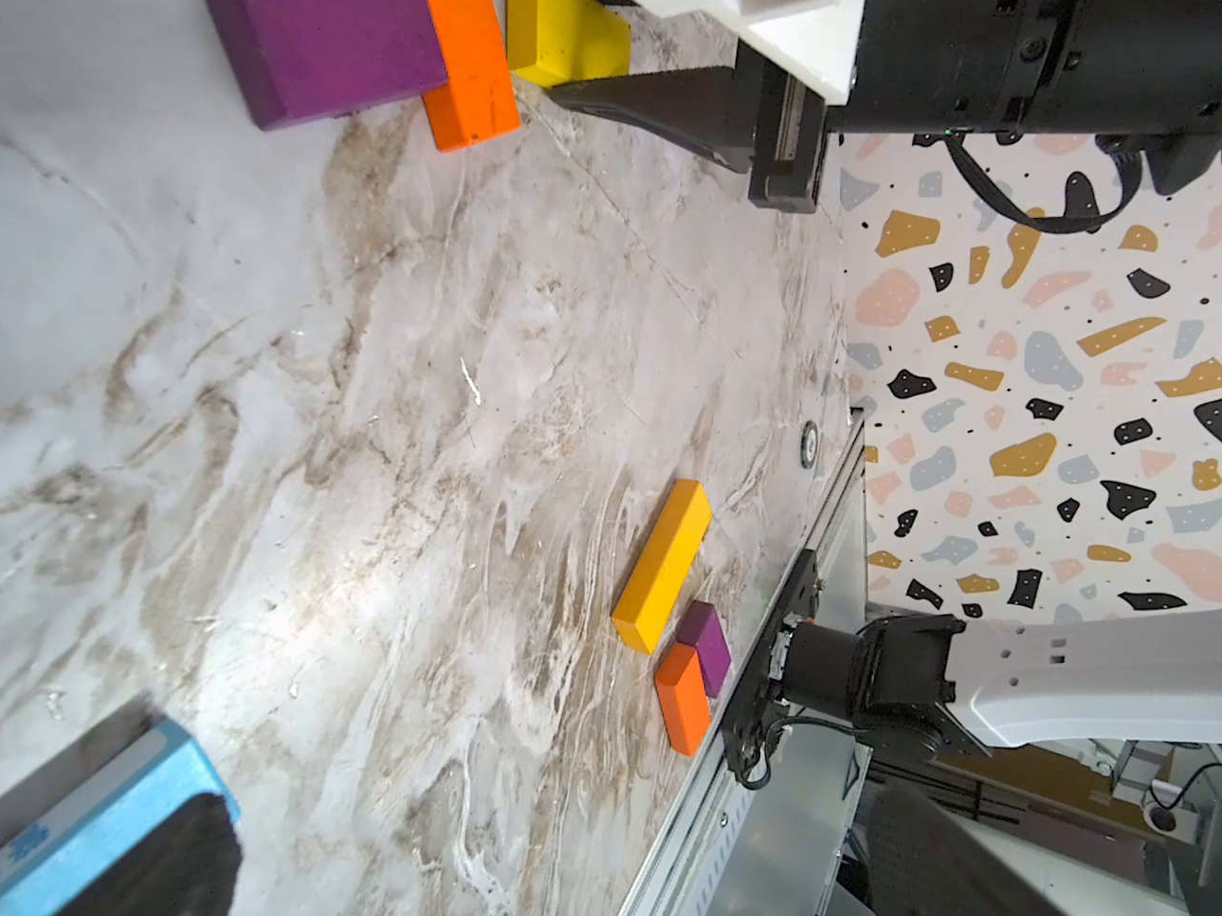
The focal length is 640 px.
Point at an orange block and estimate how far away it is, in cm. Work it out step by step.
Pixel: (680, 670)
Edges: (672, 647), (694, 754)
Apparent size = √((694 - 672)² + (754 - 647)²) = 109 px
Real size ≈ 6.6 cm
Depth = focal length × real size / apparent size = 640 × 6.6 / 109 = 38.8 cm
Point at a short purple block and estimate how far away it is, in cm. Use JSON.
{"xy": [326, 35], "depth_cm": 16.0}
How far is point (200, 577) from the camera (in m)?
0.163
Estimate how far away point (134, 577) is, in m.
0.151
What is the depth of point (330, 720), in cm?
19.7
